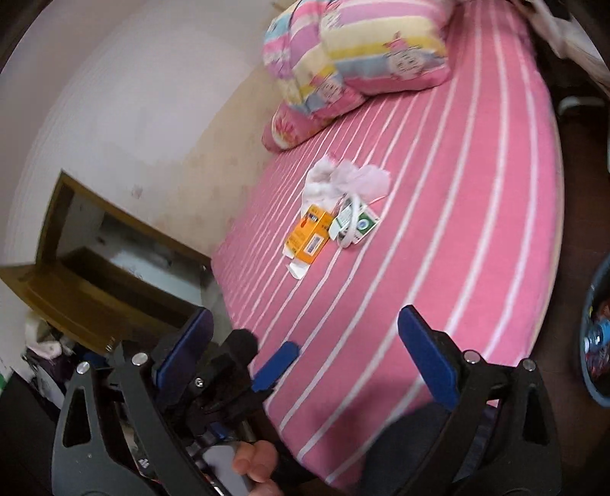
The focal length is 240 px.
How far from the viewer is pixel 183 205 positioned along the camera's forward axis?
1.578 m

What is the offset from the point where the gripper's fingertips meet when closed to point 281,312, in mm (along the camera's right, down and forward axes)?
(-54, 112, 373)

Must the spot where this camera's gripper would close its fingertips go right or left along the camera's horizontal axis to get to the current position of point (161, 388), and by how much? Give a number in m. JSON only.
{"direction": "left", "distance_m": 0.052}

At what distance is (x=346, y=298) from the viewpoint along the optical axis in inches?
14.56

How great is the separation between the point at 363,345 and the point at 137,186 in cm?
181.8

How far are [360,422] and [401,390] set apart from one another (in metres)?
0.073

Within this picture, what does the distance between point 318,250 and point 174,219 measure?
1.485 meters

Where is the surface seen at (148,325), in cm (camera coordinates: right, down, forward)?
(-134.7, 68.6, 160.2)

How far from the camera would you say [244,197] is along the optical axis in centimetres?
177.3

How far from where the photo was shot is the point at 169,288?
283.4 centimetres

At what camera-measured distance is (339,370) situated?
30.6cm

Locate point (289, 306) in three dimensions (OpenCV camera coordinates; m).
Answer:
(-0.034, 0.131, 0.492)

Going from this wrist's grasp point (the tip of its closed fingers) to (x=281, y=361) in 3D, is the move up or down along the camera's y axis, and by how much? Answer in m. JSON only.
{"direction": "down", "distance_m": 0.069}

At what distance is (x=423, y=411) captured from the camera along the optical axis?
19.6 centimetres

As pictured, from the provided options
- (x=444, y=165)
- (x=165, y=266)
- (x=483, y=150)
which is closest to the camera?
(x=483, y=150)

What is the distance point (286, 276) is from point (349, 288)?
221 millimetres

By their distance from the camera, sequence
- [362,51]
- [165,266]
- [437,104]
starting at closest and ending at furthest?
1. [437,104]
2. [362,51]
3. [165,266]

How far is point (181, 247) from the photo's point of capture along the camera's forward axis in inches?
63.81

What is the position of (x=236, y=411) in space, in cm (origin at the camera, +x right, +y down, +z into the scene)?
(-6.4, 15.3, 17.1)

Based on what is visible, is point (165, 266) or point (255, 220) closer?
point (255, 220)

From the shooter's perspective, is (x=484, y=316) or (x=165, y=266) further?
(x=165, y=266)

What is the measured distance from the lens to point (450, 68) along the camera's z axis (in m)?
0.373

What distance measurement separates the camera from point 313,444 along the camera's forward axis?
26.4 centimetres

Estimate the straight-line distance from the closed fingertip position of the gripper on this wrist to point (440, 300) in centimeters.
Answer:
20.5

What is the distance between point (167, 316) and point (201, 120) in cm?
220.9

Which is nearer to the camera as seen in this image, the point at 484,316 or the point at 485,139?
the point at 484,316

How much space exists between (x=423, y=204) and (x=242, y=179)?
1.632 metres
